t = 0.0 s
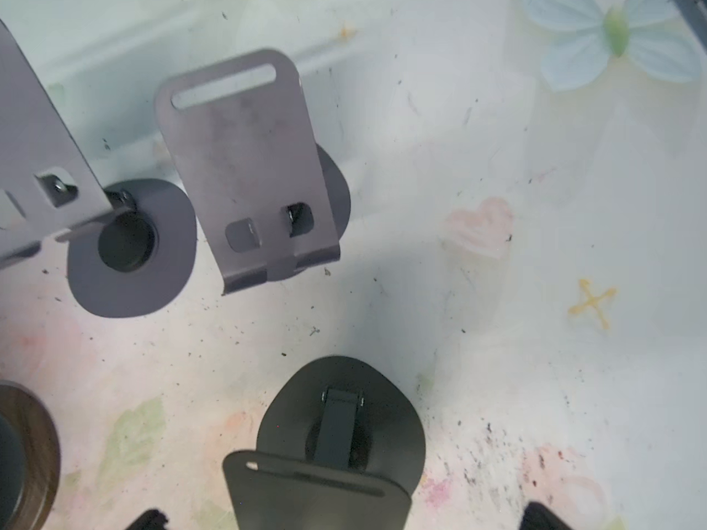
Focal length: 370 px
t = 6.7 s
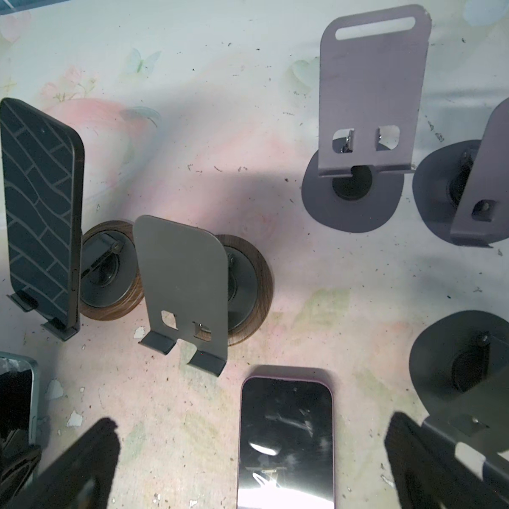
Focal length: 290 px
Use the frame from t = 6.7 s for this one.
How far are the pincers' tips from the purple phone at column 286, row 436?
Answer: roughly 5.7 inches
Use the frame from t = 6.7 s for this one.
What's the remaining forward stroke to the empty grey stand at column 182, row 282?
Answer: roughly 4.1 inches
